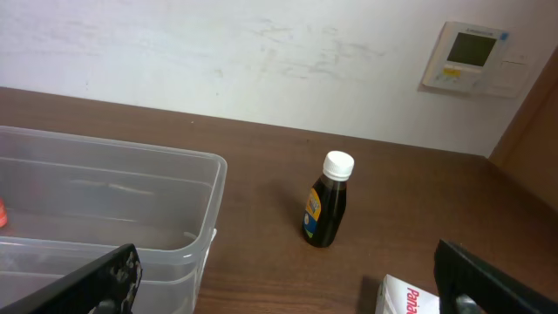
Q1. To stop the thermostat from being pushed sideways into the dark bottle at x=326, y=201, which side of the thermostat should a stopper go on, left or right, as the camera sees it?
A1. left

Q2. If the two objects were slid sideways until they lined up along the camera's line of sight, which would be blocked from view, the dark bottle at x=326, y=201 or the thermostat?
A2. the thermostat

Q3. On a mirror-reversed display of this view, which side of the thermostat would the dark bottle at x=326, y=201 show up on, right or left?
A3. right

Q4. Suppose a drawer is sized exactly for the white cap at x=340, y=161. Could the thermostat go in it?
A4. no

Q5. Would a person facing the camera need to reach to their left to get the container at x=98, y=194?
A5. no

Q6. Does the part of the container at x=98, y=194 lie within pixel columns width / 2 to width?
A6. no

